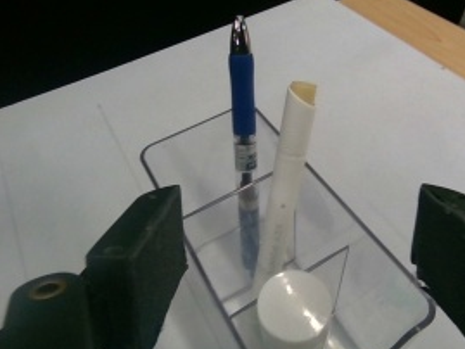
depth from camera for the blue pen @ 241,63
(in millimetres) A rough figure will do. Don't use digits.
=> one hundred sixty-eight millimetres
